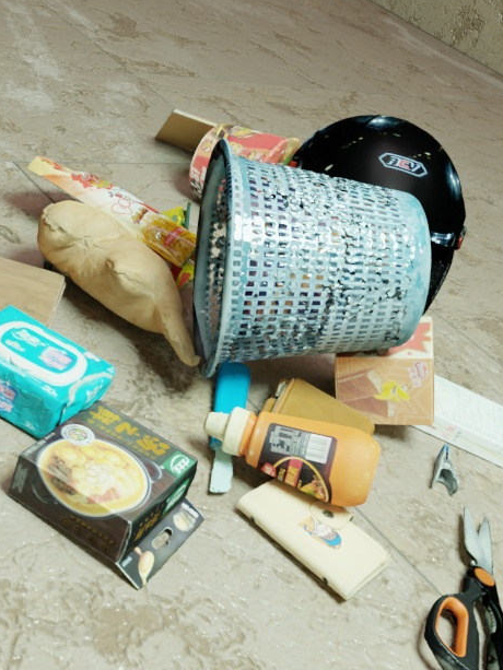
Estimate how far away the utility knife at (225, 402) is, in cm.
92.6
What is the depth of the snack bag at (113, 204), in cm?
113.1
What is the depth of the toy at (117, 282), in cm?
100.6
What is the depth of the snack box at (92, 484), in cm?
78.0
